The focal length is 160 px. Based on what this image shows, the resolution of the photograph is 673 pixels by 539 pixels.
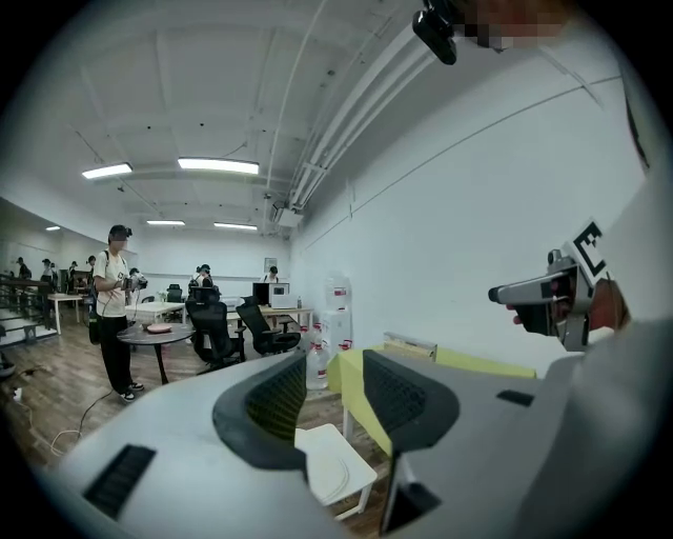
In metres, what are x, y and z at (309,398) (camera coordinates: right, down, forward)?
(-0.296, 1.393, 1.440)

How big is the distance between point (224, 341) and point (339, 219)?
90.85 inches

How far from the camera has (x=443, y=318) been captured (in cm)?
98.6

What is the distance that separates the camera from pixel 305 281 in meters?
4.06

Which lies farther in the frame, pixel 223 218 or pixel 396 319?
pixel 223 218

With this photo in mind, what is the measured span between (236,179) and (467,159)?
13.045 feet

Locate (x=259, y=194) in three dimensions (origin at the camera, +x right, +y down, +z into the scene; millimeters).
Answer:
(-2028, -1991, 3675)

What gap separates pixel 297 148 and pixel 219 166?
1458 millimetres

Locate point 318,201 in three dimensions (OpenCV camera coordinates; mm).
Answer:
(-428, -1562, 3421)

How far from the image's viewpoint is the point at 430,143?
3.308 ft

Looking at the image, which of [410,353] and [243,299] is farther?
[243,299]

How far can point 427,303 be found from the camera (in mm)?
1114

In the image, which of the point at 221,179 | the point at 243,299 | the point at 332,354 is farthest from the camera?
the point at 221,179

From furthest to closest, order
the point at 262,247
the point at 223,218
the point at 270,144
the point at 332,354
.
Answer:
the point at 262,247 > the point at 223,218 > the point at 270,144 > the point at 332,354

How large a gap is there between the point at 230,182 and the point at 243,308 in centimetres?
282.2

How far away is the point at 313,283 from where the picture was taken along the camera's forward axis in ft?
11.33

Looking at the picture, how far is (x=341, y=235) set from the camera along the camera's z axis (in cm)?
239.1

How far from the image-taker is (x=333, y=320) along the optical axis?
1.94 m

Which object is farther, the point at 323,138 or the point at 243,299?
the point at 243,299

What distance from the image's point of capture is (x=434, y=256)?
1071 millimetres

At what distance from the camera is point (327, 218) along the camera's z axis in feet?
9.50

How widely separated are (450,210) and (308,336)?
2.46m

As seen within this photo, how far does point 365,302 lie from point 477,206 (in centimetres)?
142.3
